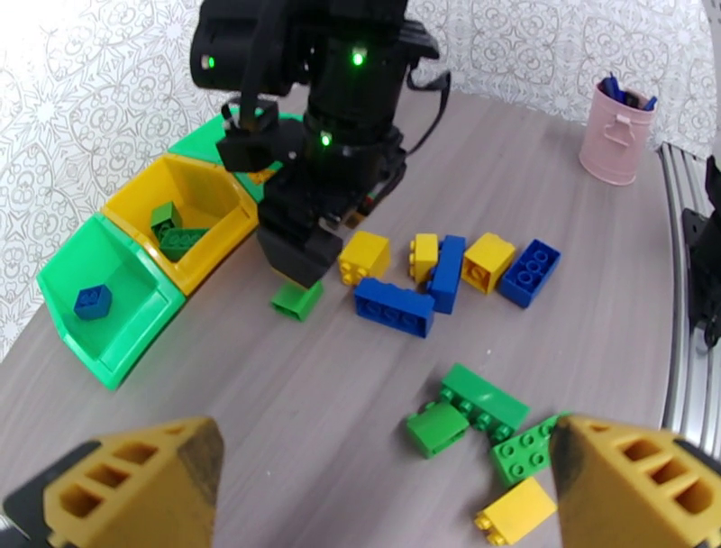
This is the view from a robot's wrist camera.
Query: Would the green brick at 433,429 need a longer hook than the yellow square brick at 364,258 to pull it in to the camera?
Result: No.
Query: Cutting a taut straight cable from the camera to each object, which object, the yellow square brick at 364,258 or the green brick at 433,429, gets the longer cable?
Result: The yellow square brick.
Query: If each object's y is its pixel distance from the top edge of the image, which is nearer zero, the green brick at 433,429 or the blue brick at 394,306?
Result: The blue brick.
Query: If the items were listed from top to bottom as they appear in the image, would the green brick at 433,429 come before the yellow square brick at 364,258?
Result: No.
